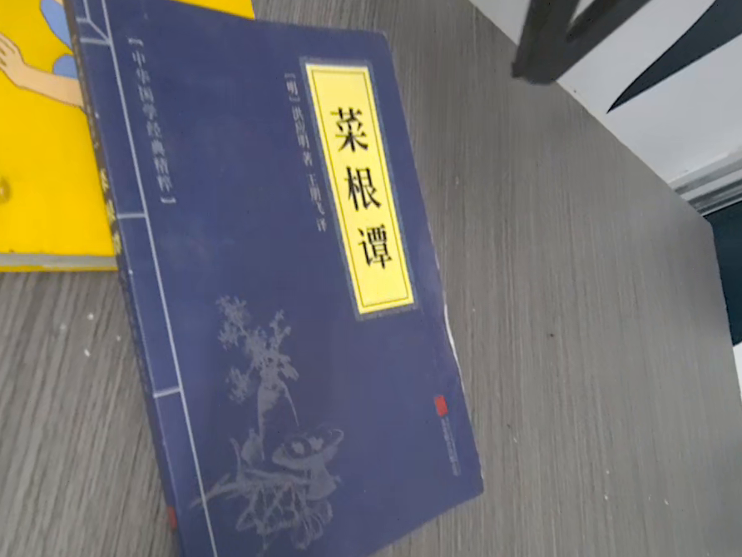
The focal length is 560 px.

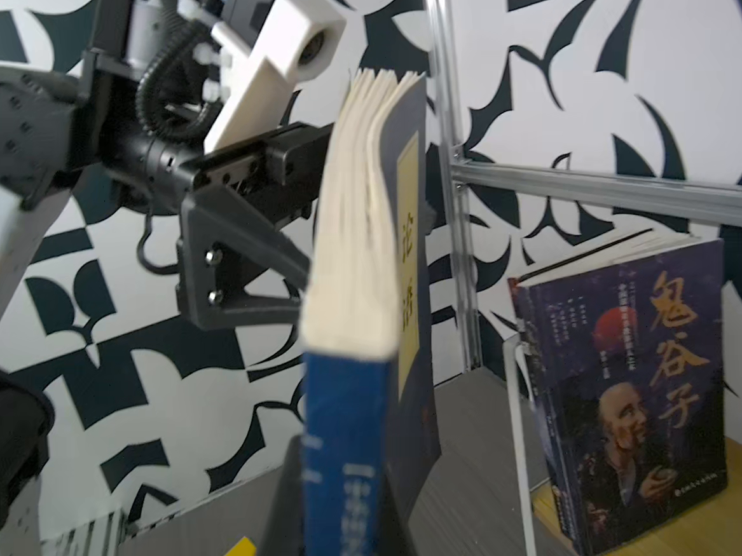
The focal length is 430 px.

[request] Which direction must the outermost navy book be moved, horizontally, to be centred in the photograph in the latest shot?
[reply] left
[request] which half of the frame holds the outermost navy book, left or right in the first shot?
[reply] left
